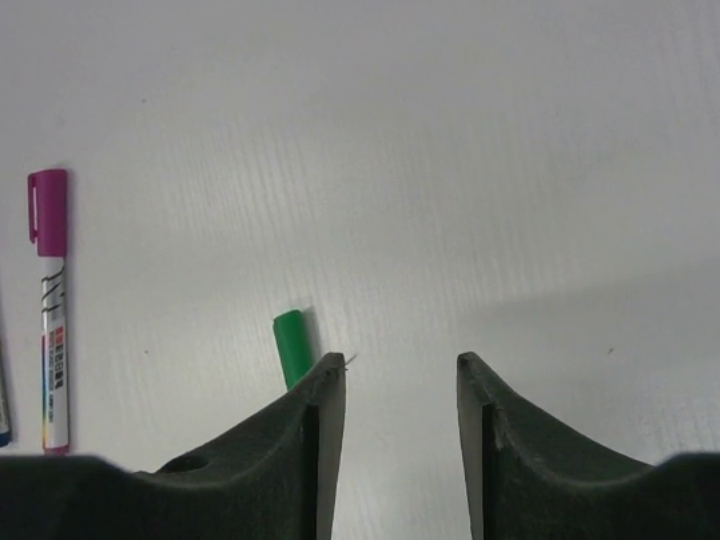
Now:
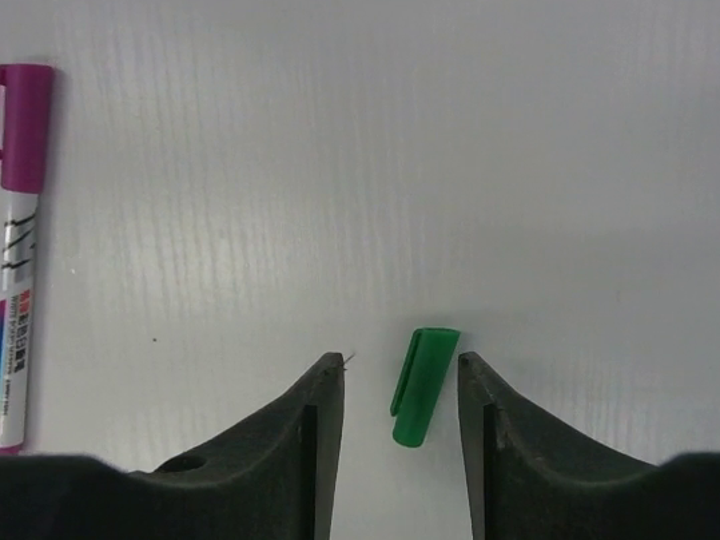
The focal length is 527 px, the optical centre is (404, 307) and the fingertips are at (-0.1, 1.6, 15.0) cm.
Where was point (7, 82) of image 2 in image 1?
[36, 184]
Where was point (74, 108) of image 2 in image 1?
[84, 196]
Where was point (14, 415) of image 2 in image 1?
[58, 422]
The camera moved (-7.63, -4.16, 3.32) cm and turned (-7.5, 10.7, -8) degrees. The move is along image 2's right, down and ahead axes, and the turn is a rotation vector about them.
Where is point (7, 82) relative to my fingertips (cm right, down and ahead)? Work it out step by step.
Match in image 1: (36, 184)
Lens distortion: small
With the camera's turn undone = (36, 184) rotated by (7.5, -10.7, 8) degrees = (-128, 9)
Shift in x = -128 - 7 = -135 px
Pixels from centre = -128 - 404 = -532 px
Depth = (focal length * move right - pixels from centre * move ahead) / shift = (527 * (-7.63) - (-532) * 3.32) / (-135) = (-4021.01 - (-1766.24)) / (-135) = -2254.77 / (-135) = 16.7 cm
Right of the camera ~ -12.8 cm
Down from the camera ~ -7.3 cm
Offset = (right, down, depth) - fingertips = (-12.8, -7.3, 16.7) - (-0.1, 1.6, 15.0) = (-12.7, -8.9, 1.7) cm
Between the fingers? no
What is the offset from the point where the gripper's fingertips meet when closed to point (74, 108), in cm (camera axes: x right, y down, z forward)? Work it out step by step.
Match in image 1: (84, 196)
Lens distortion: small
With the camera's turn undone = (84, 196) rotated by (7.5, -10.7, 8) degrees = (-61, 38)
Shift in x = -61 - 74 = -135 px
Pixels from centre = -61 - 404 = -465 px
Depth = (focal length * move right - pixels from centre * move ahead) / shift = (527 * (-7.63) - (-465) * 3.32) / (-135) = (-4021.01 - (-1543.8)) / (-135) = -2477.21 / (-135) = 18.3 cm
Right of the camera ~ -11.6 cm
Down from the camera ~ -7.1 cm
Offset = (right, down, depth) - fingertips = (-11.6, -7.1, 18.3) - (-0.1, 1.6, 15.0) = (-11.5, -8.7, 3.3) cm
Between the fingers? no
